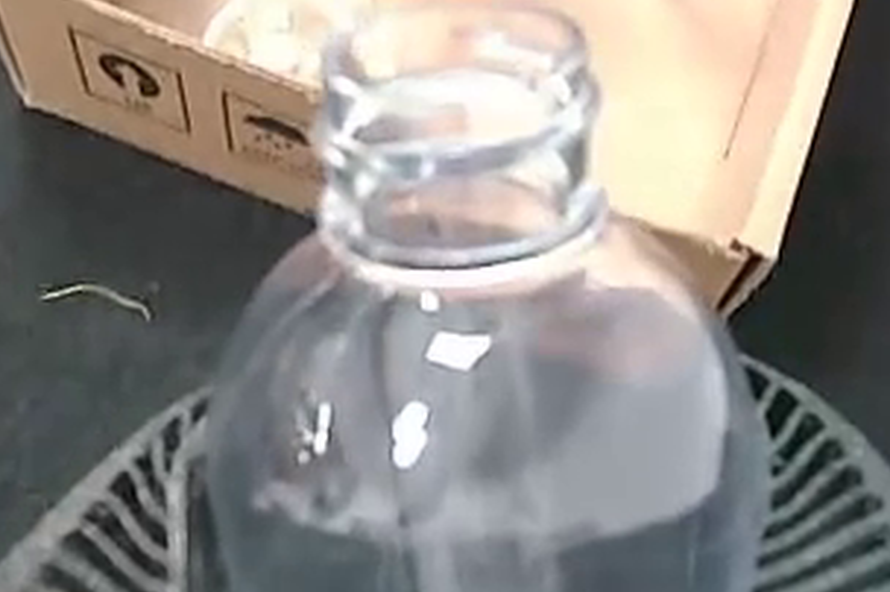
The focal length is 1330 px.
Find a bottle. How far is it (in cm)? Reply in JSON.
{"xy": [487, 449], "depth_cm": 10.0}
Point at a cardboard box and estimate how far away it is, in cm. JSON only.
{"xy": [715, 83], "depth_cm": 31.1}
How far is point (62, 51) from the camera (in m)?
0.26
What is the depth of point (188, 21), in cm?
29.7
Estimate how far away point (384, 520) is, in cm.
10.1
